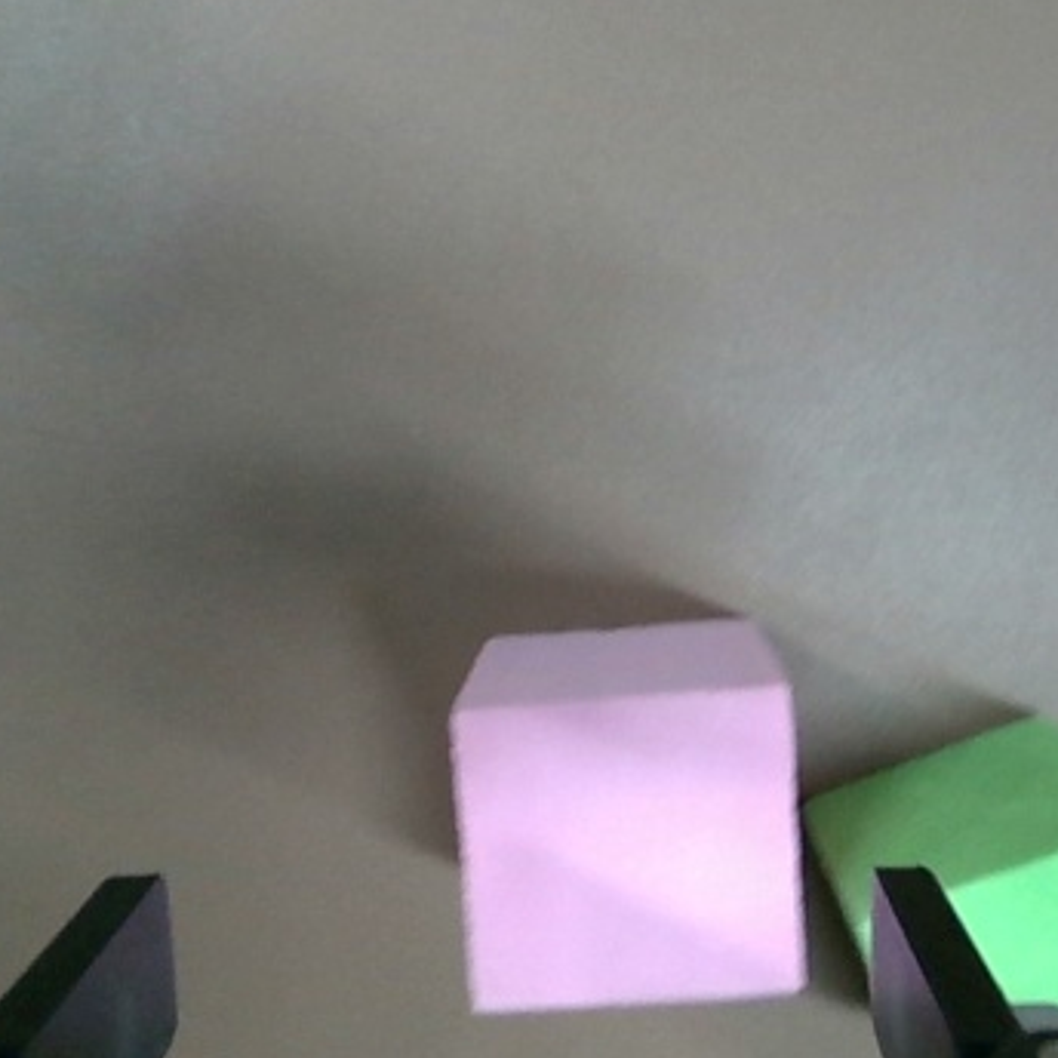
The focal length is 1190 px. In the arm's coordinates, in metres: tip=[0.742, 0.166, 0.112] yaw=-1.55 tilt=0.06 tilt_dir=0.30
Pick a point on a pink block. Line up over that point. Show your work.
Pink block: at (628, 755)
Where the gripper would land: (547, 760)
Error right in the image ≈ 0.015 m
Error up in the image ≈ 0.001 m
Image right, in the arm's axes = (cos(yaw), sin(yaw)) = (cos(-1.55), sin(-1.55)) = (0.021, -1.000)
Image up, in the arm's axes = (-sin(yaw), cos(yaw)) = (1.000, 0.021)
Move = error right × image right + error up × image up = 0.015 × (0.021, -1.000) + 0.001 × (1.000, 0.021) = (0.001, -0.015) m
New position = tip + move = (0.742, 0.166) + (0.001, -0.015) = (0.743, 0.151) m
Length of the move = √(0.001² + (-0.015)²) = 0.015 m
Lined up already (within 0.02 m)? 0.015 < 0.02, so yes
